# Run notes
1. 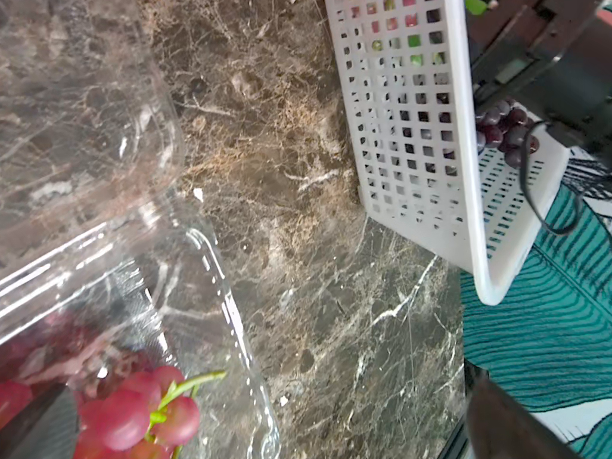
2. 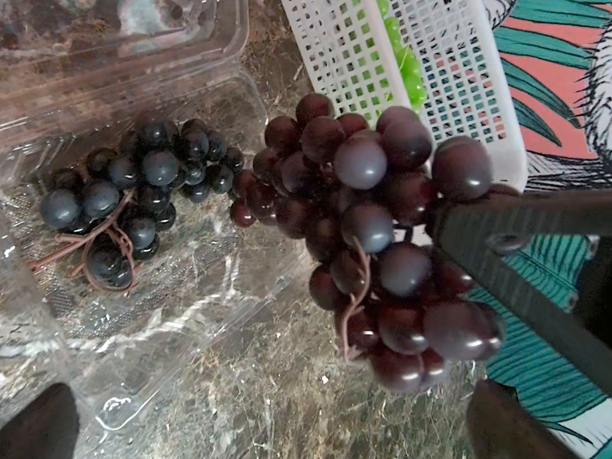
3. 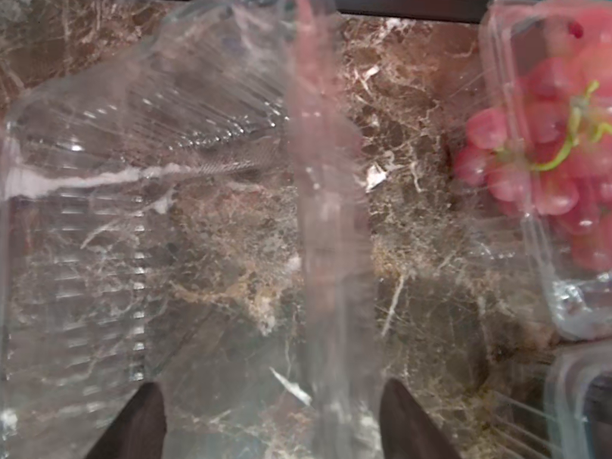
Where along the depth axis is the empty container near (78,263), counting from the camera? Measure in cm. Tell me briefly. Somewhere near 16.3 centimetres.
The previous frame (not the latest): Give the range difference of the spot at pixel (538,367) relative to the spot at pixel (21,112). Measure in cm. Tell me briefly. Roughly 45.4 centimetres.
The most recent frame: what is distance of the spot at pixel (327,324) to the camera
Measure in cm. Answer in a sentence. The camera is 19.6 centimetres from the spot at pixel (327,324).
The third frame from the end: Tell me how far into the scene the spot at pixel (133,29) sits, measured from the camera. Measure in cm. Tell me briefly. Roughly 17.3 centimetres from the viewpoint.
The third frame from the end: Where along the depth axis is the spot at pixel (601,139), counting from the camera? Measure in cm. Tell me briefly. 22.5 centimetres or so.
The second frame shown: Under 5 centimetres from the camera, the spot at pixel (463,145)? no
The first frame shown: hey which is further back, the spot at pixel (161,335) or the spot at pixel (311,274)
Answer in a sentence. The farther one is the spot at pixel (311,274).
